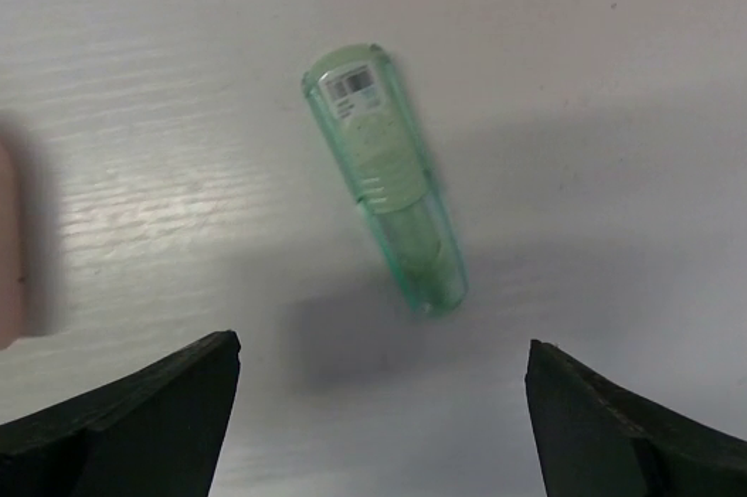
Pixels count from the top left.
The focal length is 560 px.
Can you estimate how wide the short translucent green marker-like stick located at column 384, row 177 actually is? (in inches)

1.1in.

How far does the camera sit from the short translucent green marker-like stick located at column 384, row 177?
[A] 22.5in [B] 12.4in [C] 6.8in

[C]

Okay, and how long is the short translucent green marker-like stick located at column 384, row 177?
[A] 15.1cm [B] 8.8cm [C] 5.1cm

[B]

